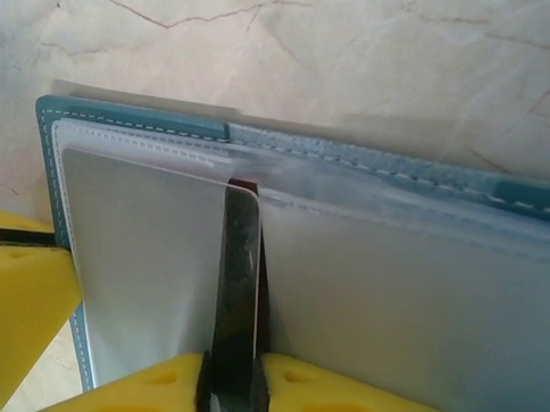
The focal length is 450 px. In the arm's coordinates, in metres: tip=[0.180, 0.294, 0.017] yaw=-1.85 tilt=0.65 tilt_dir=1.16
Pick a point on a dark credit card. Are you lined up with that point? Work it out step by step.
Dark credit card: at (238, 263)
Spot straight below the gripper: (231, 374)
Gap right in the image ≈ 0.001 m
Gap up in the image ≈ 0.027 m
Image right, in the arm's axes = (cos(yaw), sin(yaw)) = (cos(-1.85), sin(-1.85)) = (-0.276, -0.961)
Image up, in the arm's axes = (-sin(yaw), cos(yaw)) = (0.961, -0.276)
Move = gap right × image right + gap up × image up = 0.001 × (-0.276, -0.961) + 0.027 × (0.961, -0.276) = (0.026, -0.008) m
Goal = tip + move = (0.180, 0.294) + (0.026, -0.008) = (0.206, 0.286) m
Length of the move = √(0.026² + (-0.008)²) = 0.027 m
Lined up (within 0.02 m)? 0.027 ≥ 0.02, so no
